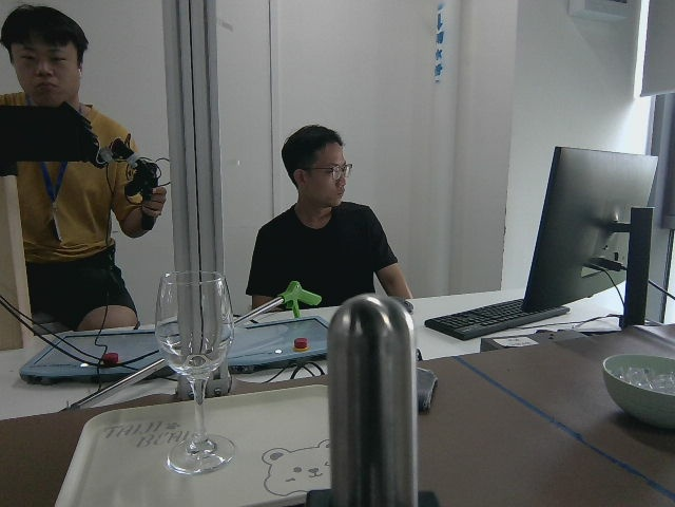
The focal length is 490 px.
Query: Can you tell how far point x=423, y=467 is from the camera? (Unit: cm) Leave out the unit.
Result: 51
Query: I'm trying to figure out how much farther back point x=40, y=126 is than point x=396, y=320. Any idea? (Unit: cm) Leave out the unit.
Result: 97
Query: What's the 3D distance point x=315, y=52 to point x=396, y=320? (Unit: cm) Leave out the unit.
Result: 278
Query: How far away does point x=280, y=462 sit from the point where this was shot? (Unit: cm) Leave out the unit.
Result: 52
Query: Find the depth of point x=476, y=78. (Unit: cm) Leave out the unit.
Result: 248
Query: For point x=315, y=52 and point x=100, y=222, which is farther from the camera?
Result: point x=315, y=52
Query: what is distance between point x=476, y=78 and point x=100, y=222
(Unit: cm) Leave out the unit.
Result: 188
